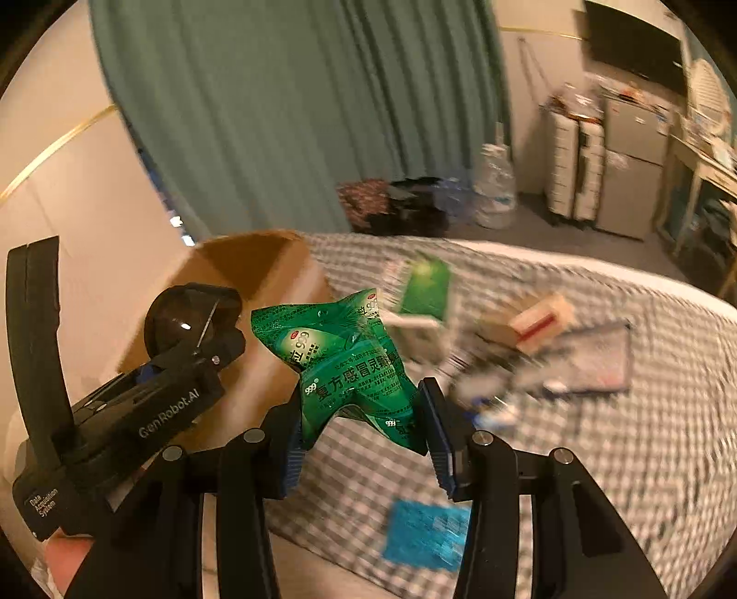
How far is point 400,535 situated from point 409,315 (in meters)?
0.21

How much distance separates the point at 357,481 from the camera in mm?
251

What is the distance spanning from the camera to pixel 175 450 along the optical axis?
6.3 centimetres

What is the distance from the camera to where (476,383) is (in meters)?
0.26

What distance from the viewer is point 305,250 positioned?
313mm

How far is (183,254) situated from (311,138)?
0.79 metres

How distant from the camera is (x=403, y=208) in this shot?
1.57m

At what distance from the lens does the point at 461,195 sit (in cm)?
135.5

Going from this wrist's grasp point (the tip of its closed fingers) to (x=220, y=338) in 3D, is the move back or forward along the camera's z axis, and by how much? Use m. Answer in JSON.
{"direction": "forward", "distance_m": 0.040}

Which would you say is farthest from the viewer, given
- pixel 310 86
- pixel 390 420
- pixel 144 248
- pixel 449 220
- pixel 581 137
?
pixel 449 220

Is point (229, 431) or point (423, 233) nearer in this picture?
point (229, 431)

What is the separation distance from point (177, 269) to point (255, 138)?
2.657 feet

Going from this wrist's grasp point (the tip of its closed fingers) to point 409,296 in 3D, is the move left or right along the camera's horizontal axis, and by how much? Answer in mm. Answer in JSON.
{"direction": "right", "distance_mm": 39}

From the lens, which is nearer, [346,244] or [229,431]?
[229,431]

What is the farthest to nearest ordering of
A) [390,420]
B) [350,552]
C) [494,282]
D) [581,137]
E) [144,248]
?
[581,137] → [144,248] → [494,282] → [350,552] → [390,420]

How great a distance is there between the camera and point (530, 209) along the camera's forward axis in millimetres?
1428

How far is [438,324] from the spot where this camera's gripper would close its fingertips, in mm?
138

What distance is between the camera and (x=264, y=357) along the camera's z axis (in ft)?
0.84

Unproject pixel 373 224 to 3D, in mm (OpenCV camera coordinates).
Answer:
(21, -455, 1480)

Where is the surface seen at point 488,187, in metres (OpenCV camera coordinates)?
(0.586, -0.599, 1.221)

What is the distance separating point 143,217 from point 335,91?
49.82 inches

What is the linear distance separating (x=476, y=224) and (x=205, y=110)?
1.39 m

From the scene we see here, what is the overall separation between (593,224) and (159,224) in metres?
1.94

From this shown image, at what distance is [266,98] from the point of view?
854 millimetres

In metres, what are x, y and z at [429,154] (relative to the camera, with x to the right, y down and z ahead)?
(0.413, -1.075, 1.729)

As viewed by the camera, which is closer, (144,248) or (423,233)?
(144,248)

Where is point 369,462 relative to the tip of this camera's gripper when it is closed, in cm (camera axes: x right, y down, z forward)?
(-0.1, 12.1, 13.2)
